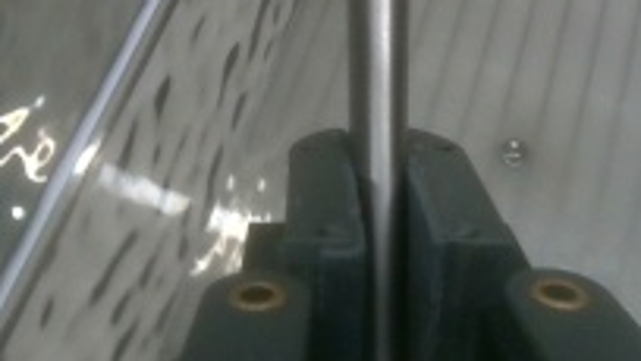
Looking through the camera, the surface at <108, 139> is about 12.1 cm away.
The camera's distance to the surface at <274, 196> comes out to 19.4 cm.
The depth of the surface at <259, 183> is 19.5 cm.
The surface at <230, 10> lies at roughly 15.8 cm from the camera.
